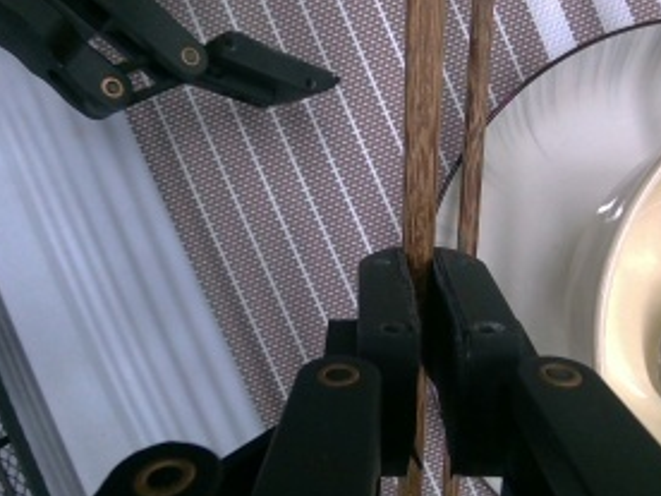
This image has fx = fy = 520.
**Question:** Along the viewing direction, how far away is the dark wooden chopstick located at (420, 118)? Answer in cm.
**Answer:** 8.6 cm

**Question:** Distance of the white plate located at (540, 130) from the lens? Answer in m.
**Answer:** 0.174 m

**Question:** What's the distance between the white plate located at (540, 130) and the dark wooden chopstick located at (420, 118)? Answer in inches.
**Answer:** 4.2 in

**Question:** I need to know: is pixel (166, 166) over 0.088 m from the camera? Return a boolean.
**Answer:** True

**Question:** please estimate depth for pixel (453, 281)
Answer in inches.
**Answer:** 3.4 in

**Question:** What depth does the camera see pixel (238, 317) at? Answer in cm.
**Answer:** 19.8 cm

